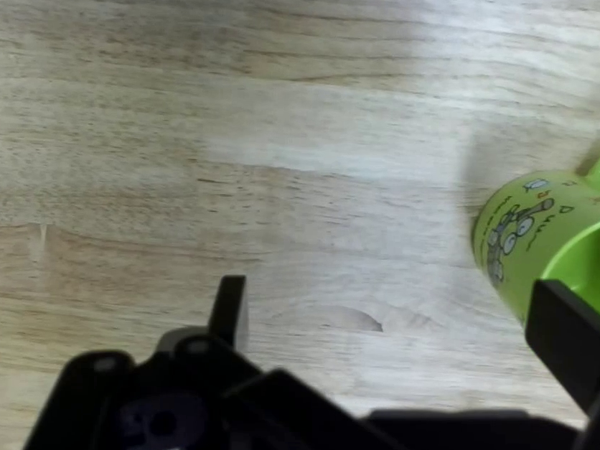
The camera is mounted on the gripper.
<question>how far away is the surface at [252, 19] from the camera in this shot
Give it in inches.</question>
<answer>11.6 inches</answer>
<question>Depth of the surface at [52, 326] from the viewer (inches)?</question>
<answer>14.0 inches</answer>
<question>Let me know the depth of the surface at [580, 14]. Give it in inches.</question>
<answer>11.4 inches</answer>
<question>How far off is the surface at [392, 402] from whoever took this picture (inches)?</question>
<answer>14.4 inches</answer>
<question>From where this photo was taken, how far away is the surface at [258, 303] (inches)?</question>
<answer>13.6 inches</answer>
